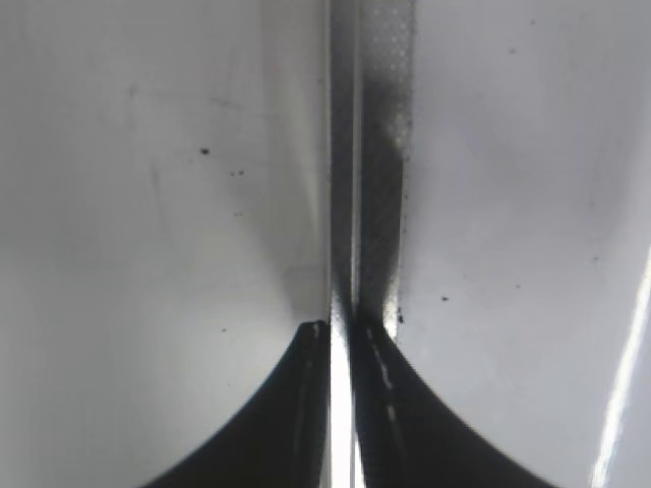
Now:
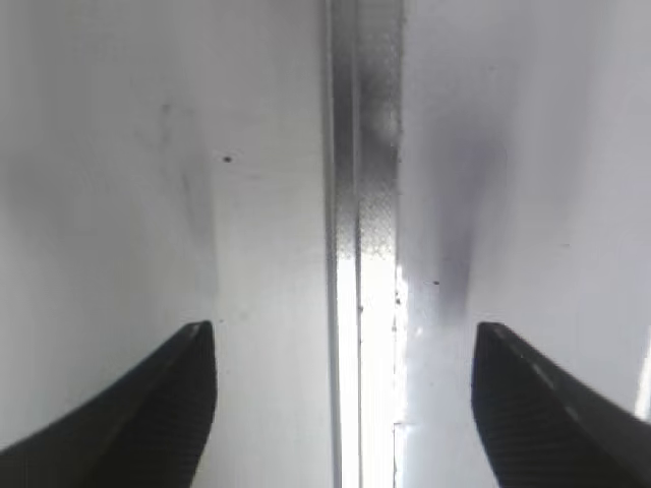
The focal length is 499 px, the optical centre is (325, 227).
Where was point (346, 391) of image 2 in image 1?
[329, 414]
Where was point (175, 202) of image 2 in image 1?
[131, 203]
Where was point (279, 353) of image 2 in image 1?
[254, 372]
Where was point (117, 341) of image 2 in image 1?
[68, 358]
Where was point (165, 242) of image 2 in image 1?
[120, 248]
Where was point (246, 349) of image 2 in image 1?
[217, 368]
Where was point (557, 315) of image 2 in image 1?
[566, 333]
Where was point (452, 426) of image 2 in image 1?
hidden
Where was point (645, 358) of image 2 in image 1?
out of view
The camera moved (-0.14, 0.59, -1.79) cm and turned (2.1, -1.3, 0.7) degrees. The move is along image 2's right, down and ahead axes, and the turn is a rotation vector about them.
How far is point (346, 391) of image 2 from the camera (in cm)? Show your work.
Same point in image 1: (329, 414)
Lens distortion: small
Without the rotation = (329, 414) rotated by (-2.1, 1.3, -0.7) degrees = (343, 435)
Parallax in y = 435 − 391 = 44 px
Pixels from centre = 435 − 227 = 208 px
Depth = (focal length × move down − pixels from centre × move ahead) ÷ parallax = (499 × 0.59 − 208 × (-1.79)) ÷ 44 = (294.41 − (-372.32)) ÷ 44 = 666.73 ÷ 44 = 15.2 cm
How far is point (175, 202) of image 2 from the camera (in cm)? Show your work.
Same point in image 1: (131, 203)
Lens distortion: small
Without the rotation = (131, 203) rotated by (-2.1, 1.3, -0.7) degrees = (144, 224)
Parallax in x = 144 − 175 = -31 px
Pixels from centre = 144 − 325 = -181 px
Depth = (focal length × move right − pixels from centre × move ahead) ÷ parallax = (499 × (-0.14) − (-181) × (-1.79)) ÷ (-31) = (-69.86 − 323.99) ÷ (-31) = -393.85 ÷ (-31) = 12.7 cm
